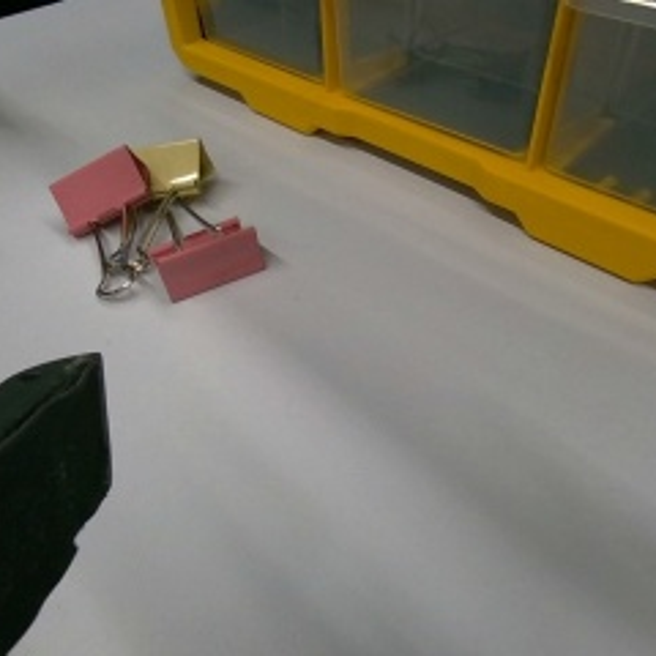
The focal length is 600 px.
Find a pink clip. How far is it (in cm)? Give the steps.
Location: (105, 187)
Edges: (65, 211), (147, 167)
Apparent span = sqrt((147 - 65)**2 + (211 - 167)**2) = 93 px
Physical span ~ 4.2 cm
Depth = focal length * physical span / apparent span = 600 * 4.2 / 93 = 27.1 cm
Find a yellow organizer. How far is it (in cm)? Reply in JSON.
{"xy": [594, 107], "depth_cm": 22.1}
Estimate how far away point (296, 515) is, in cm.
17.6
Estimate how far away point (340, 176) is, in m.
0.302
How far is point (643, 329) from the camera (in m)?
0.218
